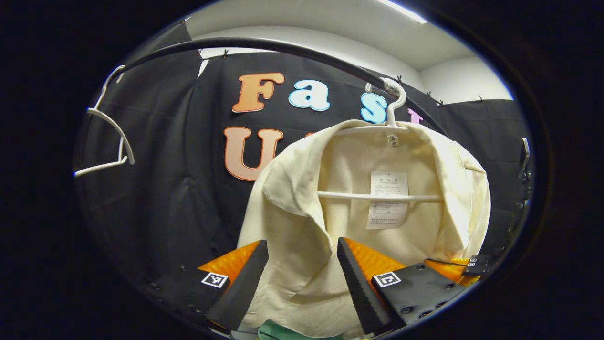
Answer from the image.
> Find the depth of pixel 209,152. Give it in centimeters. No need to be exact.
59 centimeters
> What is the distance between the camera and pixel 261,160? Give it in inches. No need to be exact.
22 inches
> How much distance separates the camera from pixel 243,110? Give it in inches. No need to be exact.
22 inches
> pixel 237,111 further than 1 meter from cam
no
